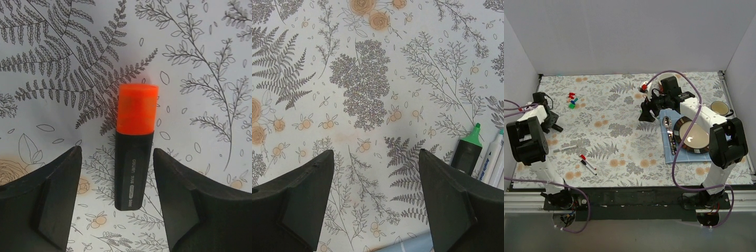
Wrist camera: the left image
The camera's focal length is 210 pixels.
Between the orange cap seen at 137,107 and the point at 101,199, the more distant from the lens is the point at 101,199.
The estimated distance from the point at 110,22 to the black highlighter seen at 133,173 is 105 millimetres.
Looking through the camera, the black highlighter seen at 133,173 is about 155 millimetres away.
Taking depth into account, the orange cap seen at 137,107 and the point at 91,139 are 45 millimetres apart.
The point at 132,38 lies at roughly 134 millimetres from the camera.
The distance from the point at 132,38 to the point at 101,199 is 131 millimetres.
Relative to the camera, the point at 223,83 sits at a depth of 155 millimetres.
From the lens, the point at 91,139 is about 156 millimetres away.
